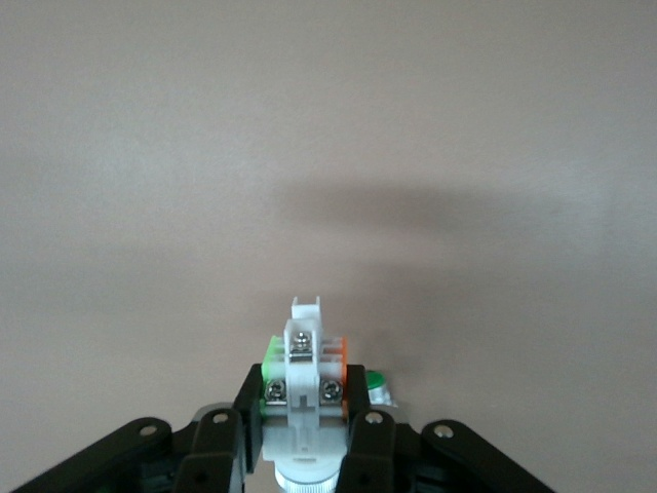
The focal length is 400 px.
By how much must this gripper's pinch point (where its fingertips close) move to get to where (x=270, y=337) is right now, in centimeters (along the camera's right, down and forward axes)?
(-3.8, 0.6, 15.0)

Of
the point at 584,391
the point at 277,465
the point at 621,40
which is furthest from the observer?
the point at 584,391

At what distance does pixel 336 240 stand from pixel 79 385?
0.785 ft

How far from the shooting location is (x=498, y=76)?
0.285 metres

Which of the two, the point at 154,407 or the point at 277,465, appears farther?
the point at 154,407

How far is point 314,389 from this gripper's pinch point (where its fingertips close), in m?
0.036

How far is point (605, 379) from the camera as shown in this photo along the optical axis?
321mm

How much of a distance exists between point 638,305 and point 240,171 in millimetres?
326

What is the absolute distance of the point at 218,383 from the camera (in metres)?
0.320

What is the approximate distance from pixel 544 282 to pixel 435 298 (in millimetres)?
86

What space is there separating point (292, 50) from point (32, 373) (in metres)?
0.324

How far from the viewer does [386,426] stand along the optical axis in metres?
0.114

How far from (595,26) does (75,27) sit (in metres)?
0.369

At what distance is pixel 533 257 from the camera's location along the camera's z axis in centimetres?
30.5

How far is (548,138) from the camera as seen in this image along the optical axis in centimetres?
29.2

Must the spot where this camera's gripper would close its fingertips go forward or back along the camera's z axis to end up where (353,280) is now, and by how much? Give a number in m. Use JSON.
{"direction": "forward", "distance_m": 0.144}

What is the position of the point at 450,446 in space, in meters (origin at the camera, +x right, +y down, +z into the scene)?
(0.031, 0.051, 0.103)

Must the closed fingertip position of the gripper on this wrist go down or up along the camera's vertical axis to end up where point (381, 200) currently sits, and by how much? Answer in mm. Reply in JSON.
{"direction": "up", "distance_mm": 100}

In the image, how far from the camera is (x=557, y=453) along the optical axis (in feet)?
1.086

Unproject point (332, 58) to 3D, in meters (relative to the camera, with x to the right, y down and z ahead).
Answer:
(0.000, -0.138, 0.283)

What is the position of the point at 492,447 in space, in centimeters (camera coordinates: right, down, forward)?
(4.2, 5.2, 10.4)

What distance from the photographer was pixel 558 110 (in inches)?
11.38

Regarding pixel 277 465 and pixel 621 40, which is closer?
pixel 277 465

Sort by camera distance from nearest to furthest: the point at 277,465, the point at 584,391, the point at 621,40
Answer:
the point at 277,465
the point at 621,40
the point at 584,391

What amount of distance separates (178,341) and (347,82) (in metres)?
0.236

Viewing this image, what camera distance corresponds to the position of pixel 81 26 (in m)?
0.279
